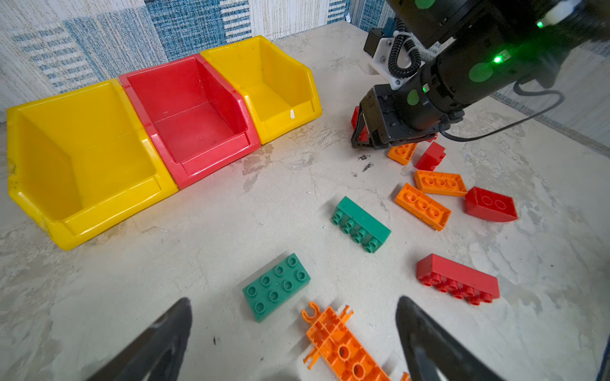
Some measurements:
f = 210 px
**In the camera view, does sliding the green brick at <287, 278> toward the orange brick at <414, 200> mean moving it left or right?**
right

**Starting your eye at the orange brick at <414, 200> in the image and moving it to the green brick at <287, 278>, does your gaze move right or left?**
left

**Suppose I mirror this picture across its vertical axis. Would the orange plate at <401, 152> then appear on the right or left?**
left

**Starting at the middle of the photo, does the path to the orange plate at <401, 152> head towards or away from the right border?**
towards

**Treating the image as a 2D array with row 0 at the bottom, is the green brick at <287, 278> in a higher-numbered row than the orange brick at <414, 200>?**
no

